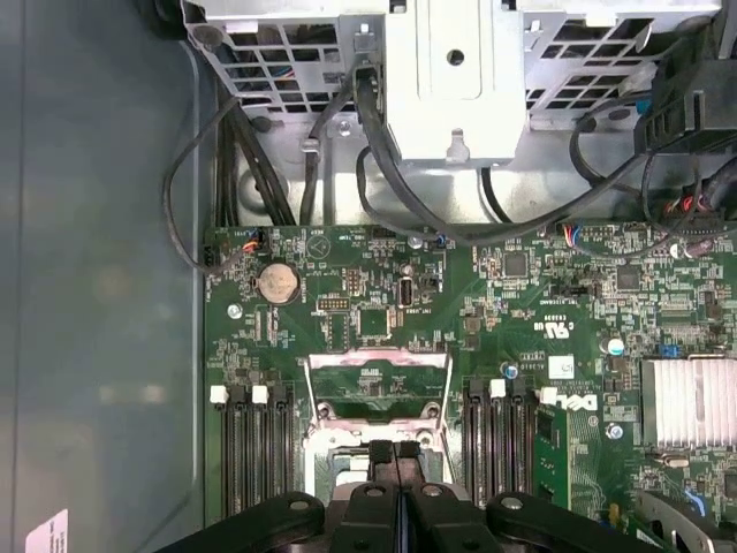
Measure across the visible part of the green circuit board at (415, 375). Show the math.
Real size ≈ 22.5 cm
Endpoints: (205, 373), (641, 379)
Size in pixels = √((641 - 205)² + (379 - 373)²) = 436 px
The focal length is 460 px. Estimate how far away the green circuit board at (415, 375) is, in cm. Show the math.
Distance from the camera = focal length × real size / size in pixels = 460 × 22.5 / 436 = 23.7 cm
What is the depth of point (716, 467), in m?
0.230
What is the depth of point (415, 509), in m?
0.104
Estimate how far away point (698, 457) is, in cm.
23.0
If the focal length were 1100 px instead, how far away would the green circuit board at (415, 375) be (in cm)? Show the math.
Distance from the camera = focal length × real size / size in pixels = 1100 × 22.5 / 436 = 56.8 cm
